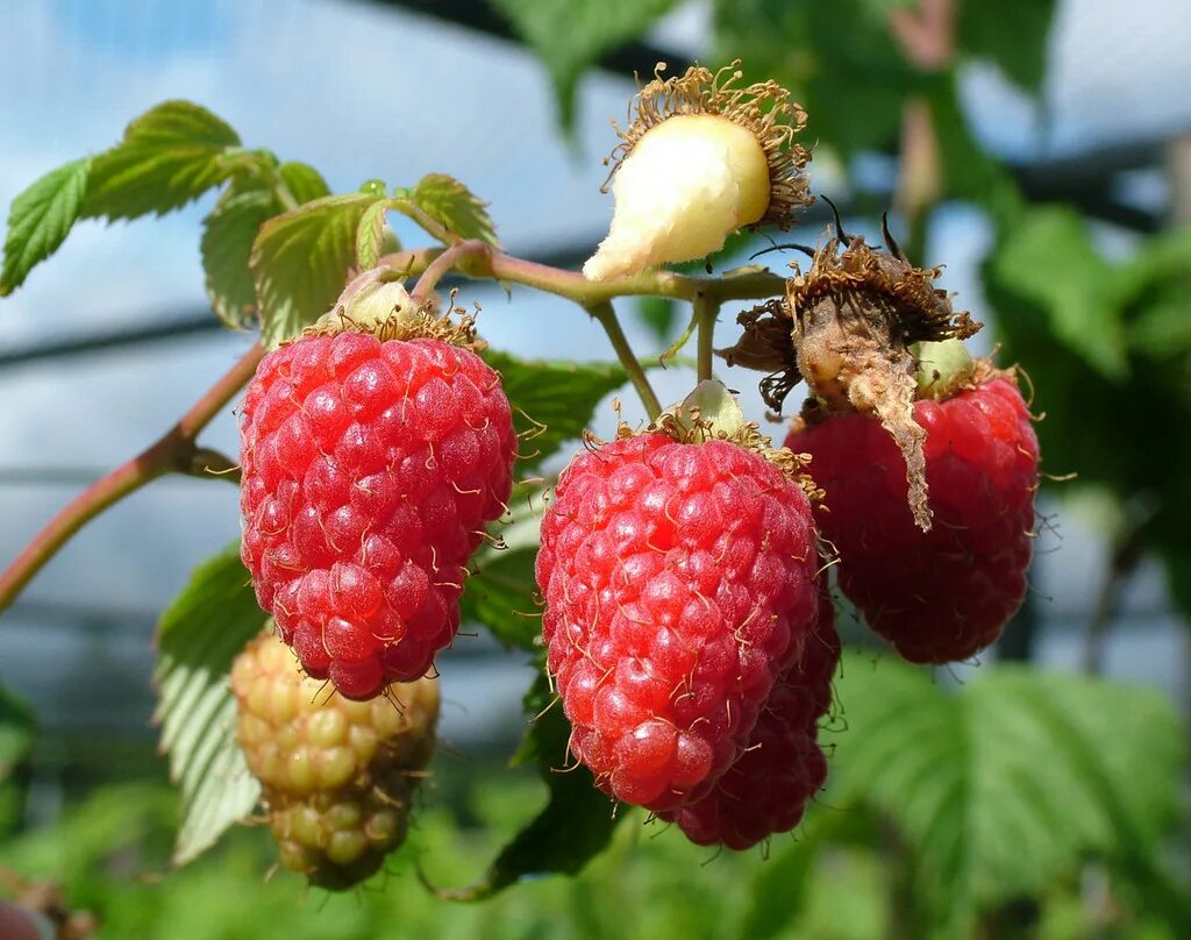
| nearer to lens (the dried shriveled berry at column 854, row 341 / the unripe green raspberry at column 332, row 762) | The dried shriveled berry |
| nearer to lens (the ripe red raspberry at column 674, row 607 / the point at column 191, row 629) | The ripe red raspberry at column 674, row 607 |
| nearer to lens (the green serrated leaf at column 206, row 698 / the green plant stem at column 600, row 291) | The green plant stem |
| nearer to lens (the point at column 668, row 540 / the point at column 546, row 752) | The point at column 668, row 540 |
